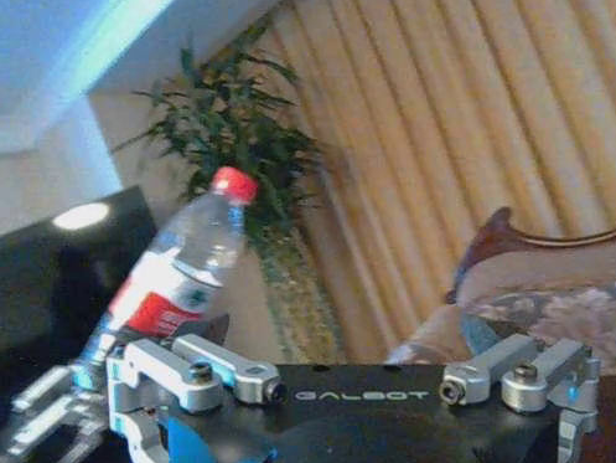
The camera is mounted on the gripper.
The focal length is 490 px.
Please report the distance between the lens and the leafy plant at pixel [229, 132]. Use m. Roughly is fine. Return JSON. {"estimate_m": 2.22}
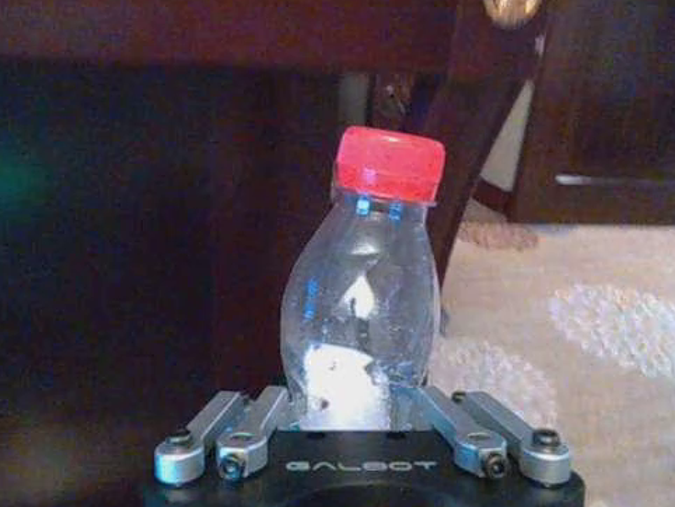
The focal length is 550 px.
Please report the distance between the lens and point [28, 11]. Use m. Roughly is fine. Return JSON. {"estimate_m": 0.27}
